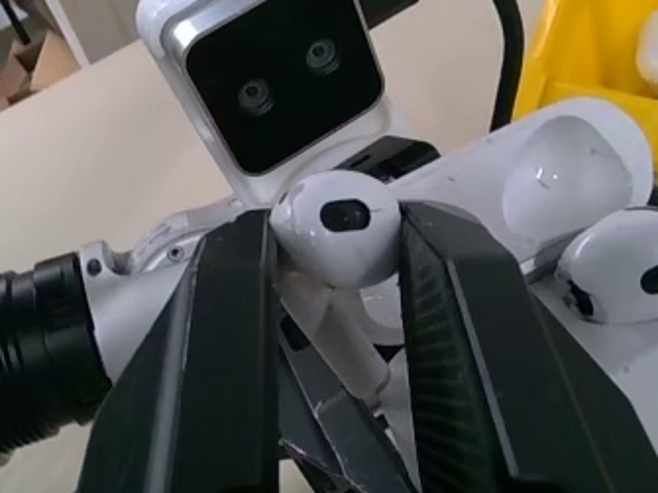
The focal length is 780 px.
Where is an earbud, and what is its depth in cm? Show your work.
Location: (631, 270)
Opposite edges: (613, 215), (649, 321)
Size in the image = √((649 - 613)² + (321 - 215)²) = 112 px
Real size ≈ 1.7 cm
Depth = focal length × real size / size in the image = 780 × 1.7 / 112 = 11.8 cm
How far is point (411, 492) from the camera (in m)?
0.118
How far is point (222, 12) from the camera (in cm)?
16.8
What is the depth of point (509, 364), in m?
0.067
